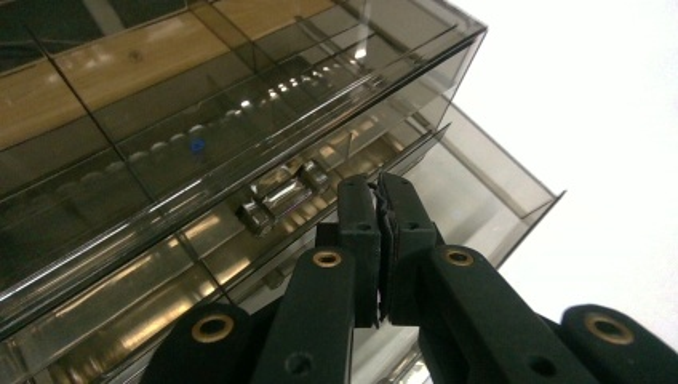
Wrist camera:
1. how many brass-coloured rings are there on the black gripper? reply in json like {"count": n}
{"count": 4}
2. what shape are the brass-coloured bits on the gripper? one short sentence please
they're round, like little rings.
3. Say the depth of the spot at (555, 178).
Its depth is about 24.9 centimetres.
4. Quick one: how much further out is the spot at (536, 192) than the spot at (139, 231)?
The spot at (536, 192) is 7.6 centimetres farther back.
5. Which is farther from the spot the photo was taken from, the spot at (280, 199) or the spot at (474, 82)?
The spot at (474, 82) is further.
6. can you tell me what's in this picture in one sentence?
a black gripper is reaching toward a set of clear, smoky-looking plastic drawers or trays, with a bright white area off to the right.
